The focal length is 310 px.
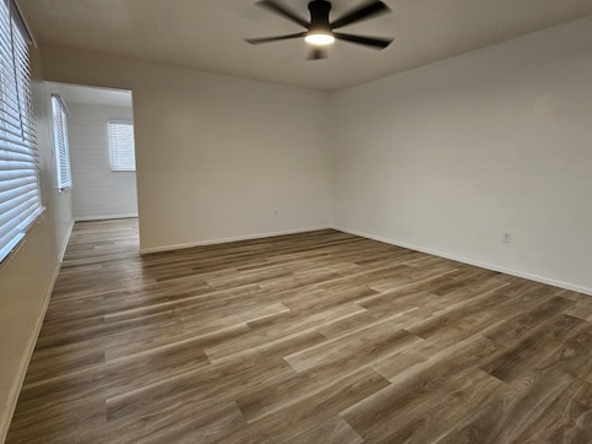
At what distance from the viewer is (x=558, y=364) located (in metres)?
1.86

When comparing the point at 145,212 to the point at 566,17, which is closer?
the point at 566,17

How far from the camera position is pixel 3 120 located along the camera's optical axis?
1.77m

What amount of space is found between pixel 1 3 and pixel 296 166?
4038mm

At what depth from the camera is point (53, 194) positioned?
3854 mm

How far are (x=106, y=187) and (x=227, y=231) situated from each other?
12.7 feet

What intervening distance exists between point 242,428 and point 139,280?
2.39 m

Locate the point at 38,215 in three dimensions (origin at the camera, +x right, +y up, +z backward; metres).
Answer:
(-2.04, 0.07, -2.68)

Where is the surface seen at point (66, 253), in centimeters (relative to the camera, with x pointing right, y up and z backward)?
(-308, -39, -456)

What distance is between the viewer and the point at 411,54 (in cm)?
357

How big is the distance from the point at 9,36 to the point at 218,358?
238 cm

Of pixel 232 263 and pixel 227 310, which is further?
pixel 232 263

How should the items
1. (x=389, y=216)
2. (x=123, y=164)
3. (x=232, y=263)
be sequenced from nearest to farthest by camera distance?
(x=232, y=263)
(x=389, y=216)
(x=123, y=164)

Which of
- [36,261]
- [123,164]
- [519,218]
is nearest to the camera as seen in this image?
[36,261]

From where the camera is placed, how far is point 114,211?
735 centimetres

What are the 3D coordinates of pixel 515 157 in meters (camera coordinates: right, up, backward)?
(2.37, 0.70, -3.18)

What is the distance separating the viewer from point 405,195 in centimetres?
452

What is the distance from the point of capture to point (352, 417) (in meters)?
1.56

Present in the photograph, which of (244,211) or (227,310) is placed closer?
(227,310)

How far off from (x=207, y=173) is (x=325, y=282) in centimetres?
259

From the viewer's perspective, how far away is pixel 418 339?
2.18 metres

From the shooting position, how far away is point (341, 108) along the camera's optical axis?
5.48 m

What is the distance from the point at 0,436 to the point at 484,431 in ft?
6.88
